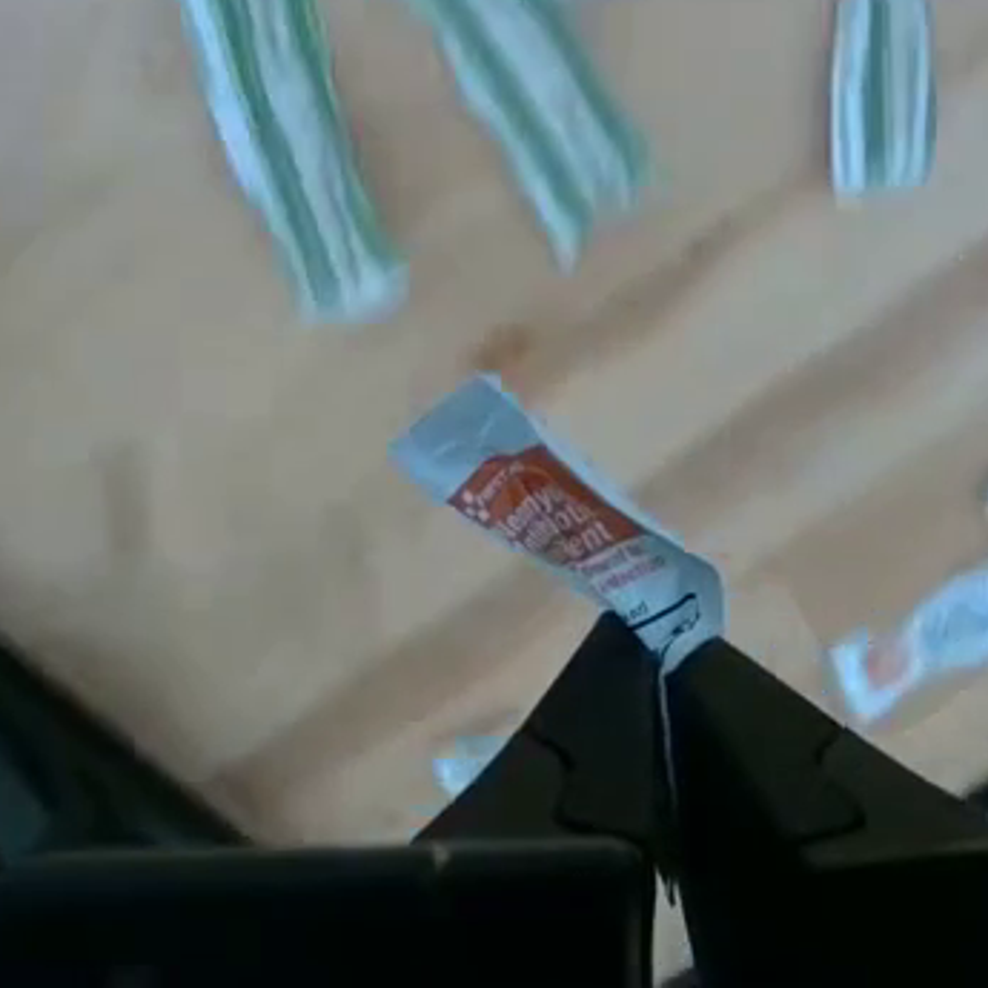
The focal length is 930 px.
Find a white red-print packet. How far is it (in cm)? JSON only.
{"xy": [479, 456], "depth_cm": 9.7}
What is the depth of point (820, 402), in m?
0.260
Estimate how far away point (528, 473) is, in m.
0.097
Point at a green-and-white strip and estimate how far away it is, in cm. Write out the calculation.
Location: (250, 10)
Endpoints: (228, 152), (339, 117)
Size in pixels = √((339 − 228)² + (152 − 117)²) = 116 px
Physical size ≈ 2.6 cm
Distance = focal length × physical size / size in pixels = 930 × 2.6 / 116 = 20.8 cm
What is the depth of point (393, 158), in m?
0.215
